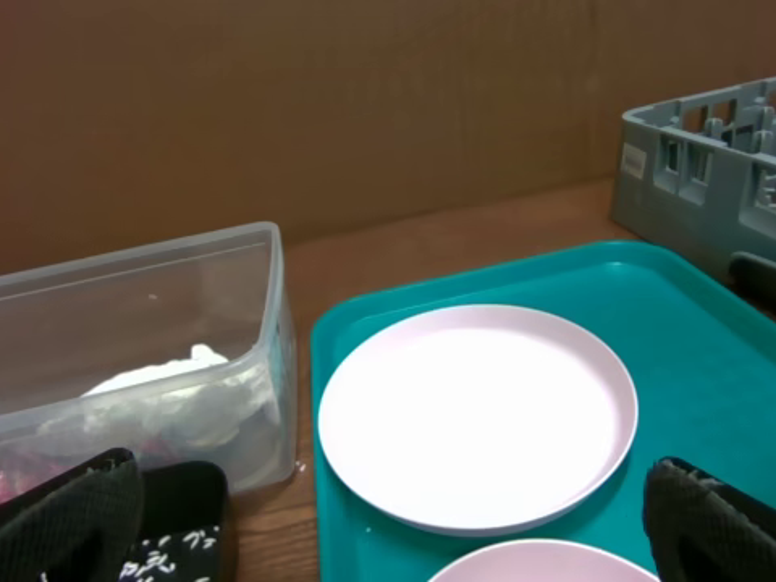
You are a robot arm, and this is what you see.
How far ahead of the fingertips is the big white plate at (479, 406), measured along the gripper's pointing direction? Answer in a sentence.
Along the gripper's pointing direction, the big white plate at (479, 406) lies ahead of the fingertips by 19.6 centimeters.

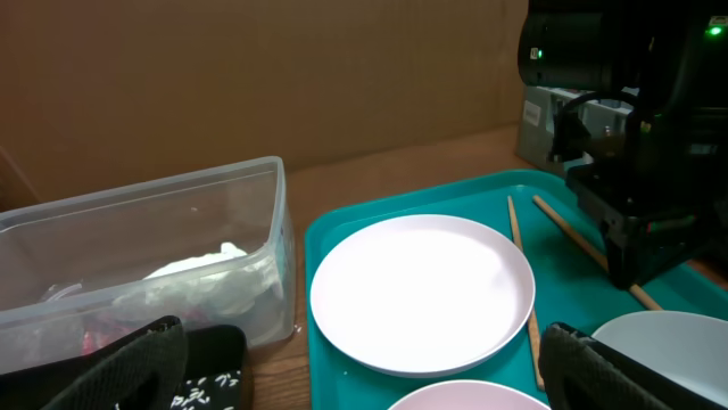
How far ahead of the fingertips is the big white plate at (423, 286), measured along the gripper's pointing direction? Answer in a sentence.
Along the gripper's pointing direction, the big white plate at (423, 286) lies ahead of the fingertips by 19.6 centimeters.

